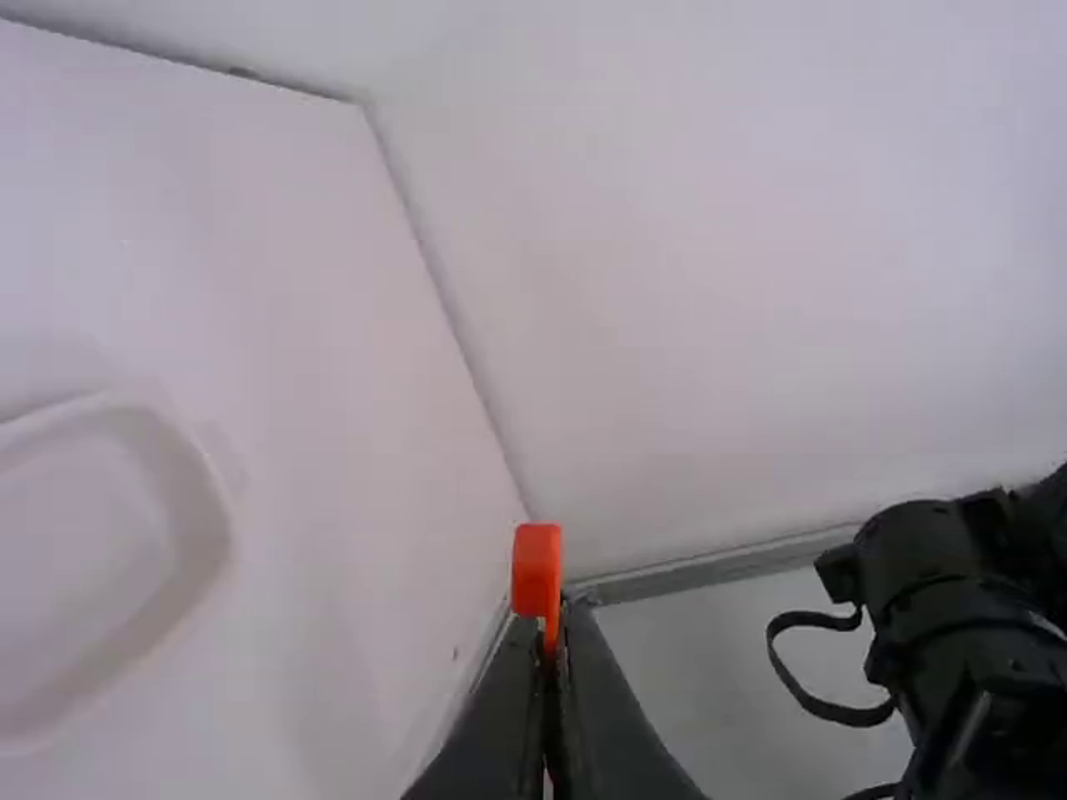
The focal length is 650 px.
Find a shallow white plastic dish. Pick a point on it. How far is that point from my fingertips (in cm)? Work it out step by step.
Where the fingertips would meet: at (551, 642), depth ≈ 9.5 cm
Shallow white plastic dish: at (112, 500), depth ≈ 40.2 cm
Ahead = object depth - fingertip depth = 40.2 - 9.5 = 30.7 cm
Right of the fingertips ≈ -27.2 cm
Down from the fingertips ≈ 2.4 cm
Distance = √(ahead² + right² + down²) = √(30.7² + (-27.2)² + 2.4²) = 41.1 cm
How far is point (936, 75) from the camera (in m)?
0.75
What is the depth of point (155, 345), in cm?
46.7
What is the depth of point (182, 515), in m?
0.43
